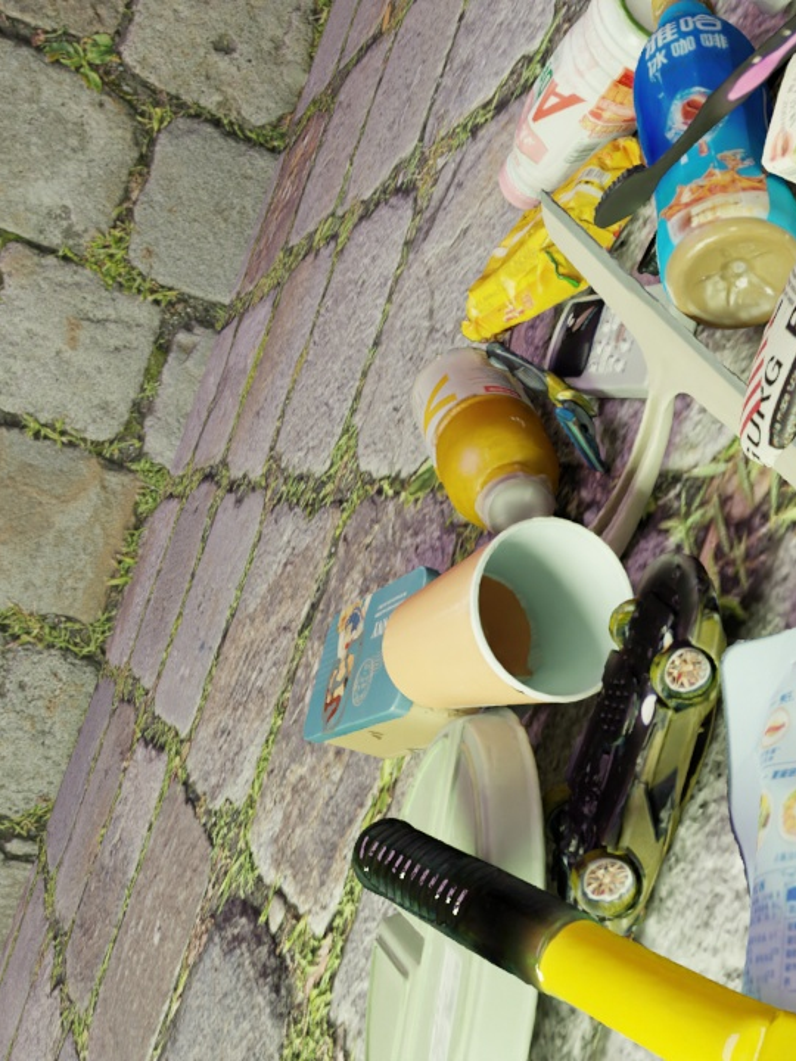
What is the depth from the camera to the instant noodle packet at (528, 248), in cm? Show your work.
Opposite edges: (634, 139), (469, 340)
Physical size parallel to the image plane ≈ 15.4 cm
Size in pixels = √((634 − 469)² + (340 − 139)²) = 260 px
Focal length ≈ 1350 px
Distance from the camera = focal length × physical size / size in pixels = 1350 × 15.4 / 260 = 80.0 cm
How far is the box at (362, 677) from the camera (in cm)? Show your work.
Opposite edges: (404, 575), (404, 756)
Physical size parallel to the image plane ≈ 10.6 cm
Size in pixels = 756 − 575 = 181 px
Distance from the camera = focal length × physical size / size in pixels = 1350 × 10.6 / 181 = 79.1 cm
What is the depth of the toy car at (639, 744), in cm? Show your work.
Opposite edges: (697, 558), (590, 916)
Physical size parallel to the image plane ≈ 14.7 cm
Size in pixels = √((697 − 590)² + (916 − 558)²) = 374 px
Distance from the camera = focal length × physical size / size in pixels = 1350 × 14.7 / 374 = 53.1 cm
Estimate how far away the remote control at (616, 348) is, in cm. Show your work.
Opposite edges: (561, 310), (672, 310)
Physical size parallel to the image plane ≈ 5.9 cm
Size in pixels = 672 − 561 = 111 px
Distance from the camera = focal length × physical size / size in pixels = 1350 × 5.9 / 111 = 71.8 cm
